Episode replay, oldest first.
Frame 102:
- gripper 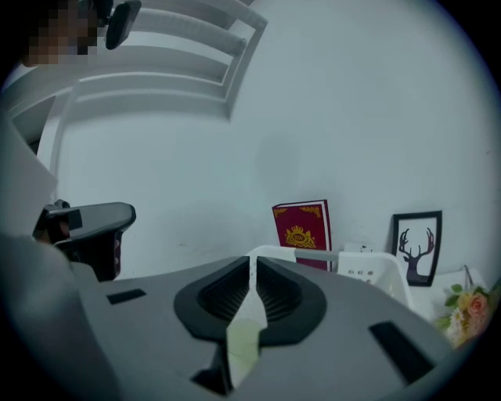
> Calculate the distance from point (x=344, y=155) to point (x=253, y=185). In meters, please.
Approximately 0.418 m.
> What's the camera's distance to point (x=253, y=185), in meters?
Approximately 0.605 m.
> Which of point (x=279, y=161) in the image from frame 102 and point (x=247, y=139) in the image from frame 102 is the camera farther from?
Point (x=247, y=139) in the image from frame 102.
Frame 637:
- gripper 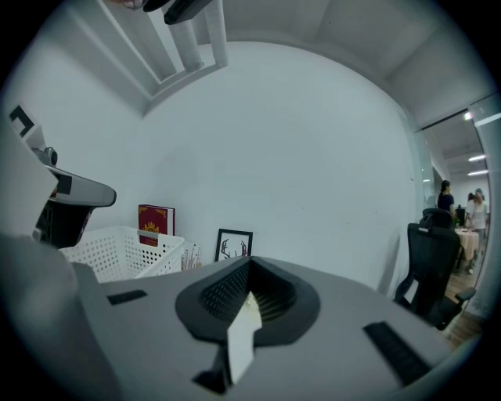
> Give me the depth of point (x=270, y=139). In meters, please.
Approximately 0.543 m.
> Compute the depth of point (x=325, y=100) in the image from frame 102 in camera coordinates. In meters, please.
Approximately 0.278 m.
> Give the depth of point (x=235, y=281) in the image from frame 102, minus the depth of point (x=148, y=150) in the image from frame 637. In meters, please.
-0.438 m.
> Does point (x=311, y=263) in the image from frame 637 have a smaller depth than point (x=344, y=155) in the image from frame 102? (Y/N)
N.
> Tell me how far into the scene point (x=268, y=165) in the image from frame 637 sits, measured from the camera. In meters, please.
Approximately 0.535 m.
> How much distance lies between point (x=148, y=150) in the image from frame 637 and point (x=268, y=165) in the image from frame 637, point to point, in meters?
Approximately 0.665 m.
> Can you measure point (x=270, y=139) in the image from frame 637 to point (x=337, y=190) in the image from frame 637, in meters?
Approximately 0.440 m.
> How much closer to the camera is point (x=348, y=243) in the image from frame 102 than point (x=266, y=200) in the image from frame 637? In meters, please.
0.252 m.
